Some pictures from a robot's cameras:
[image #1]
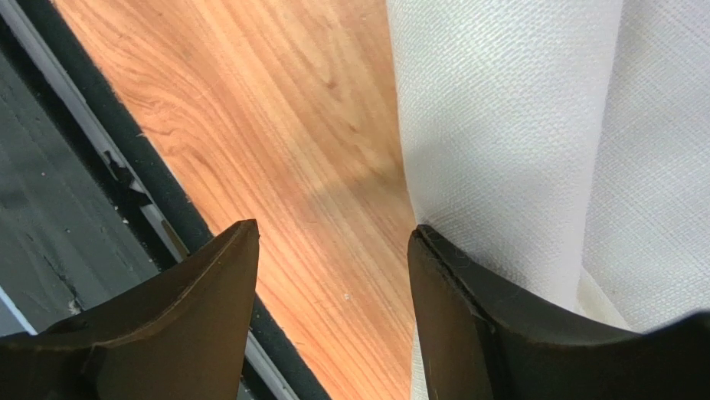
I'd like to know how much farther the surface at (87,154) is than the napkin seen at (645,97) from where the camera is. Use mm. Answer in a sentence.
Relative to the camera, the surface at (87,154) is deeper than the napkin seen at (645,97) by 88 mm.
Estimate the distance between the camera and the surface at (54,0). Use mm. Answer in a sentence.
The distance between the lens and the surface at (54,0) is 177 mm.
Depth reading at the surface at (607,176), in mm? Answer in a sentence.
From where the picture was taken, the surface at (607,176) is about 133 mm away.
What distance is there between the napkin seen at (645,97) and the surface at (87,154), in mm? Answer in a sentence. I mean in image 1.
The straight-line distance between the napkin seen at (645,97) and the surface at (87,154) is 208 mm.
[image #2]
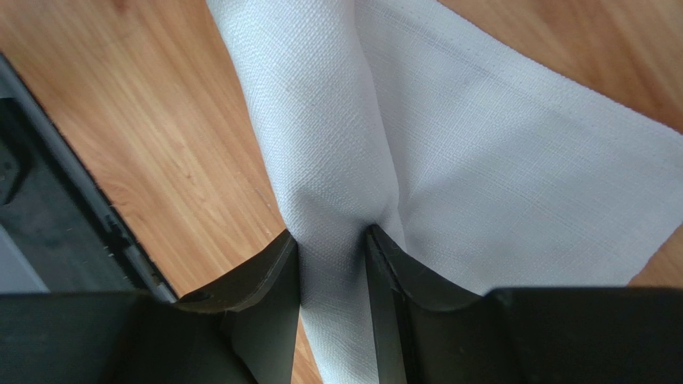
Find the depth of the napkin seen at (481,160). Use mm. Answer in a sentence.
The distance from the camera to the napkin seen at (481,160) comes out to 131 mm.
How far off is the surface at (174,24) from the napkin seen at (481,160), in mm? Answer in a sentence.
Measured point to point, the napkin seen at (481,160) and the surface at (174,24) are 159 mm apart.
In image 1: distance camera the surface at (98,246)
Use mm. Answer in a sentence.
The distance between the lens and the surface at (98,246) is 226 mm.
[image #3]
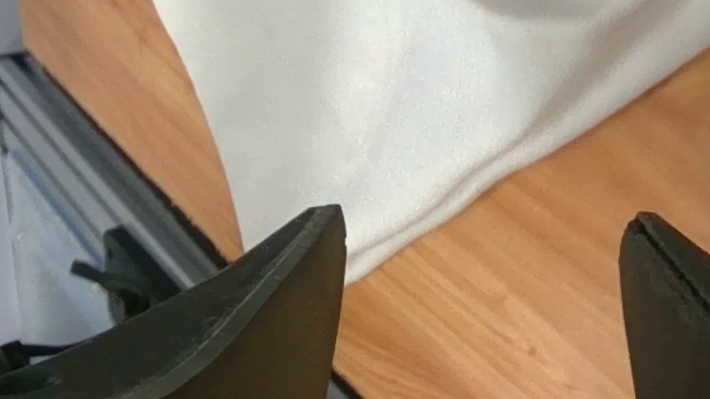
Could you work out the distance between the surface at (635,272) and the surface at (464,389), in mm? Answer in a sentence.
The real-world distance between the surface at (635,272) and the surface at (464,389) is approximately 161 mm.
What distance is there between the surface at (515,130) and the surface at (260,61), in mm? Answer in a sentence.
The direct distance between the surface at (515,130) and the surface at (260,61) works out to 138 mm.
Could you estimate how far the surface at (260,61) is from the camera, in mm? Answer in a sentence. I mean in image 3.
The distance from the camera to the surface at (260,61) is 332 mm.
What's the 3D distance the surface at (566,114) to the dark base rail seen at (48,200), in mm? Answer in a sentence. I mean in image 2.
From the surface at (566,114) to the dark base rail seen at (48,200) it is 348 mm.
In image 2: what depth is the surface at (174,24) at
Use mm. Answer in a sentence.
The surface at (174,24) has a depth from the camera of 171 mm.
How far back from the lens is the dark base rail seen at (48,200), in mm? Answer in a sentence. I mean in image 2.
Looking through the camera, the dark base rail seen at (48,200) is about 273 mm away.
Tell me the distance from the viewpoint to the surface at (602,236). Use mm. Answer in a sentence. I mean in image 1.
By my estimate, the surface at (602,236) is 141 mm from the camera.
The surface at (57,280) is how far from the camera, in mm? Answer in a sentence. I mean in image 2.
The surface at (57,280) appears at a camera distance of 304 mm.
